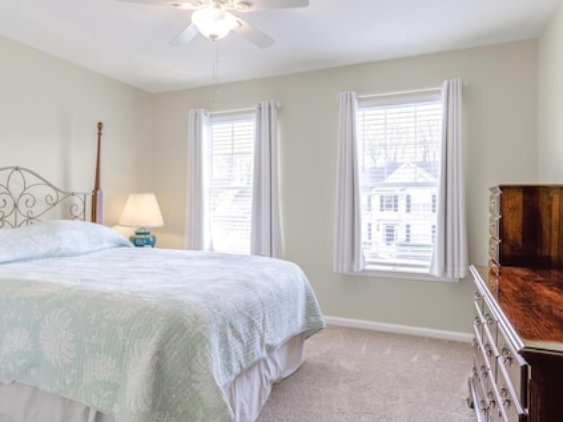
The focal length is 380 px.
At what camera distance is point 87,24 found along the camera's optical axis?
291 cm

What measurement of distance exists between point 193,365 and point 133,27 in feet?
8.74

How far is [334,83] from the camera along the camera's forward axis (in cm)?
393

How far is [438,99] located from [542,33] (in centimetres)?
88

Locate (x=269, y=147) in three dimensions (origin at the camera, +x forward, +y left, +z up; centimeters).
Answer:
(406, 13, 68)

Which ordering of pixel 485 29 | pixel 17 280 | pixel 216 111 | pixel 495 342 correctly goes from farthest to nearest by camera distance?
pixel 216 111 > pixel 485 29 > pixel 17 280 > pixel 495 342

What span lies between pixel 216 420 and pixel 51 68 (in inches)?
139

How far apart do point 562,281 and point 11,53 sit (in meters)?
4.23

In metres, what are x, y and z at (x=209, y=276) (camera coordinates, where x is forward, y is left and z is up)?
(2.24, 0.42, -0.38)

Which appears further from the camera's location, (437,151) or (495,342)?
(437,151)

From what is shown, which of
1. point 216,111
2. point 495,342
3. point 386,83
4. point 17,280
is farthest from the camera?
point 216,111

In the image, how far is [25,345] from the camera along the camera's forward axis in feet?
5.75

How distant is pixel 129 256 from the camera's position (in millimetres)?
2958

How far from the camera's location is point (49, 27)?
2953 mm

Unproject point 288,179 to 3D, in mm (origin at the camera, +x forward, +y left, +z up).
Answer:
(4122, -65, 345)

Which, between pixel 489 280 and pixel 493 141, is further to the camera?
pixel 493 141

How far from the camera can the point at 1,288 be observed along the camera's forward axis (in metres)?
1.90

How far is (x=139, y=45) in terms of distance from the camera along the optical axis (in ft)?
10.9

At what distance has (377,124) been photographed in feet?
12.5

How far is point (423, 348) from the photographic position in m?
3.37

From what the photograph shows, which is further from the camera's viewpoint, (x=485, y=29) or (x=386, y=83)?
(x=386, y=83)

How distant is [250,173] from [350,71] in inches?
59.0

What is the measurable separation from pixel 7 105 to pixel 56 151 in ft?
1.86
